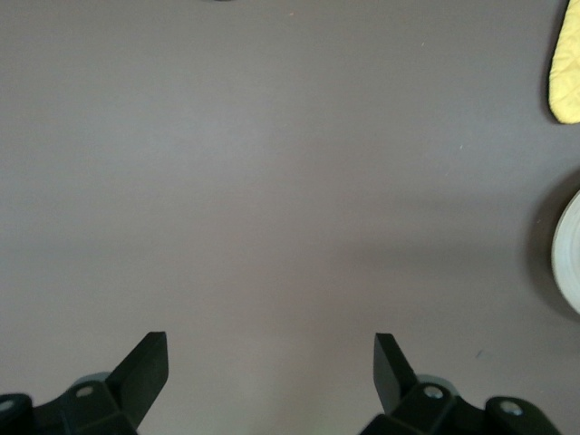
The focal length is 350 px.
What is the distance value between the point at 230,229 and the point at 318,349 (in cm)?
27.6

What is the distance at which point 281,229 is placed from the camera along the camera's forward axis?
0.622 meters

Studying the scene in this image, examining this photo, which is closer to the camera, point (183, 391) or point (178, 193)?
point (178, 193)

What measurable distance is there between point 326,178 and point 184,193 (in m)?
0.252

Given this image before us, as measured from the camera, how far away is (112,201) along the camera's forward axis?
63.2 centimetres

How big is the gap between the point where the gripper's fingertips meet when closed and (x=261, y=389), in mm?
575

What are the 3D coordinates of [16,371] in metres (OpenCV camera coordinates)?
(-0.552, 0.299, 0.697)

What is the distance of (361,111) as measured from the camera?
0.584 metres

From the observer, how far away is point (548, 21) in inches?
21.60

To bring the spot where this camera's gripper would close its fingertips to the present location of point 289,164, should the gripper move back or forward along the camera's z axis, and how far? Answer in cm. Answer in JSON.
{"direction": "forward", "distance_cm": 43.9}

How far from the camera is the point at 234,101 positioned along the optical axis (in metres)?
0.592

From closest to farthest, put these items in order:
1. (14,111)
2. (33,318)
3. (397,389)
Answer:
(397,389) → (14,111) → (33,318)

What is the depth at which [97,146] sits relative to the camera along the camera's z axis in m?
0.618

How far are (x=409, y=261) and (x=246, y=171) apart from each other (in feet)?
1.072

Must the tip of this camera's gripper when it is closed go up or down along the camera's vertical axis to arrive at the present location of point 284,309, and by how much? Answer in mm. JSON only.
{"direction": "down", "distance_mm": 100}

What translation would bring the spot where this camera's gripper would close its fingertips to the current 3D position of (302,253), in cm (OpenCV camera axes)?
(2.7, -0.6, 46.3)

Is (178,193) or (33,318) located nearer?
(178,193)

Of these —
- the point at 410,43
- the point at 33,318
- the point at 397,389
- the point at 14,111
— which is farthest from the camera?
the point at 33,318

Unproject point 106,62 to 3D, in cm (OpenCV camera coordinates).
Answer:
(-31.8, -27.1, 59.5)

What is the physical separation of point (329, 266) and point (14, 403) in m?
0.551

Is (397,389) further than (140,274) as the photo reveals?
No

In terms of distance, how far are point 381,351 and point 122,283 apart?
2.065 ft

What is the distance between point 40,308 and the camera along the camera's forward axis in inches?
26.49

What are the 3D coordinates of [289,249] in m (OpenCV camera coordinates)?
(-0.006, 0.050, 0.627)

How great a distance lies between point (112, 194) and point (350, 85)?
0.457 metres

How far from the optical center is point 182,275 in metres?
0.646

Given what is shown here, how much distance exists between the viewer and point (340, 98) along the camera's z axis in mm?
582
